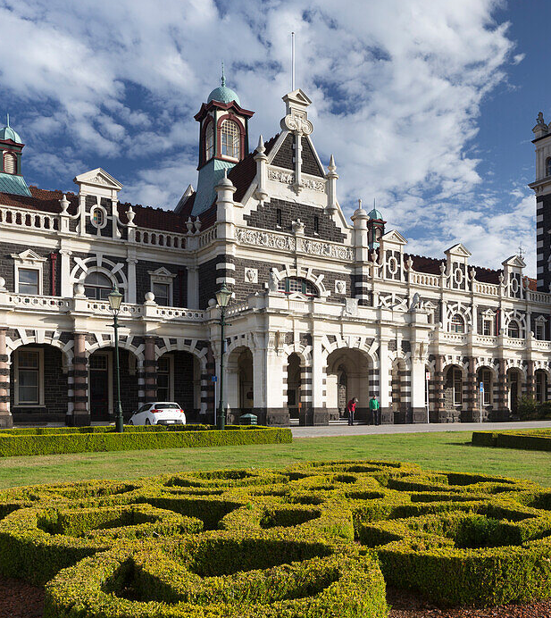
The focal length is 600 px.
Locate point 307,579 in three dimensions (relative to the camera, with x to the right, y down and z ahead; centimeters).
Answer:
(26, 218, 470)

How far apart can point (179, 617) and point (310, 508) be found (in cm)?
317

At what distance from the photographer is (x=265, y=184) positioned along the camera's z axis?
4070cm

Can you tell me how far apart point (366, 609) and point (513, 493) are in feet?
14.7

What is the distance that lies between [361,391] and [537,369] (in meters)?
20.4

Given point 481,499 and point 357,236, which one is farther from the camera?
point 357,236

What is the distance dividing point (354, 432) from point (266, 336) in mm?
8112

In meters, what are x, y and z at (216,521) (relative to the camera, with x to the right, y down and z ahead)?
(-0.74, 2.69, 7.52)

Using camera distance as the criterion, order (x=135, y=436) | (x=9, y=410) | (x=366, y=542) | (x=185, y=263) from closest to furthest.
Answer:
1. (x=366, y=542)
2. (x=135, y=436)
3. (x=9, y=410)
4. (x=185, y=263)

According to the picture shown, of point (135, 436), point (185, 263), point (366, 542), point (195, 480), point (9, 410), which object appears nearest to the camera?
point (366, 542)

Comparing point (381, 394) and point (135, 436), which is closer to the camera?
point (135, 436)

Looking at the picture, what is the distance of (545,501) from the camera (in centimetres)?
822

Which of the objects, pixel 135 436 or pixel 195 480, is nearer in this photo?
pixel 195 480

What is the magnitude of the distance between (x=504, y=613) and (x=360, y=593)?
5.74ft

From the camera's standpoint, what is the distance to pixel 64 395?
3662cm

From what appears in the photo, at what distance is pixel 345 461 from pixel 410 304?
102 ft

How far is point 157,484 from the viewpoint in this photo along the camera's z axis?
30.9 ft

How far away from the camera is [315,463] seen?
1151cm

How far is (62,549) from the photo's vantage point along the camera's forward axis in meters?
5.89

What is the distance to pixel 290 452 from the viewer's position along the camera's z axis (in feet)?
58.8

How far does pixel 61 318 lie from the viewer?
34563 mm

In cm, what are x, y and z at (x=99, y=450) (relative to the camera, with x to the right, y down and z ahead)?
(-573, 467, 1993)

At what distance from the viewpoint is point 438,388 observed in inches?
1666
